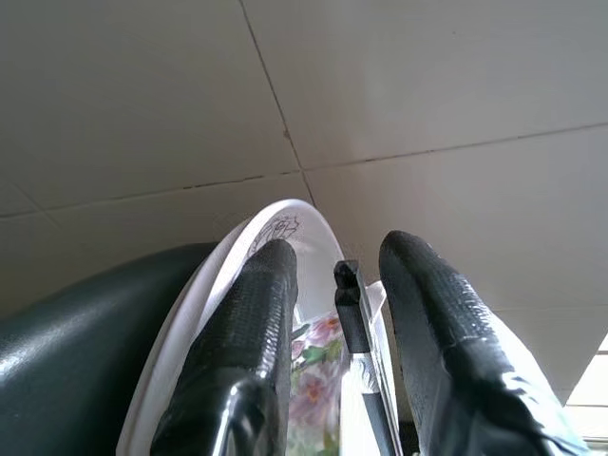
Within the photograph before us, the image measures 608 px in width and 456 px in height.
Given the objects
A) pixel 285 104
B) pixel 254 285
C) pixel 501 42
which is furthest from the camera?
pixel 285 104

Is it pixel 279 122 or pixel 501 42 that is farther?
pixel 279 122

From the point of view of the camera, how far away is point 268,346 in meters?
0.060

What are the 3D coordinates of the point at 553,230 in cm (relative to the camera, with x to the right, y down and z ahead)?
(20.2, 0.6, 31.1)

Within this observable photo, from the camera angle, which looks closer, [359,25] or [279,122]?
[359,25]

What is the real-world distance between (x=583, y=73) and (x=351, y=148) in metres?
0.139

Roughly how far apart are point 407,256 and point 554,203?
0.878ft

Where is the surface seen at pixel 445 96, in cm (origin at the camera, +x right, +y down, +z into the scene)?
(8.6, -7.8, 23.5)

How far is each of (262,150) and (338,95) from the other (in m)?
0.072

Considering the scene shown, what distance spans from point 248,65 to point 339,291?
177 mm

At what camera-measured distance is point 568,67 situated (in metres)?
0.212

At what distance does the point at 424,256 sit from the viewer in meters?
0.080

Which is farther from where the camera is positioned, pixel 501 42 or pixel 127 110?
pixel 127 110

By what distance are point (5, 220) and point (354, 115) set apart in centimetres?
36.0

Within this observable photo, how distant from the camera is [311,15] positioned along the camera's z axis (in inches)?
8.23

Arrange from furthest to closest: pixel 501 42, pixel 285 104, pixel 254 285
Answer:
pixel 285 104, pixel 501 42, pixel 254 285

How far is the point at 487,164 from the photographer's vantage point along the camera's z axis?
0.886 feet

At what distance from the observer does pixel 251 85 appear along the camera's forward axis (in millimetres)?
246

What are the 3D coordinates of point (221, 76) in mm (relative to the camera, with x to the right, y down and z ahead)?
(-52, -93, 243)

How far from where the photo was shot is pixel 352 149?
0.903ft

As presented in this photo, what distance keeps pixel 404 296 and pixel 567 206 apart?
279 mm

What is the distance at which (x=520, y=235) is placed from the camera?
1.047 ft

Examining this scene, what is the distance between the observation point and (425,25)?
20.5 centimetres
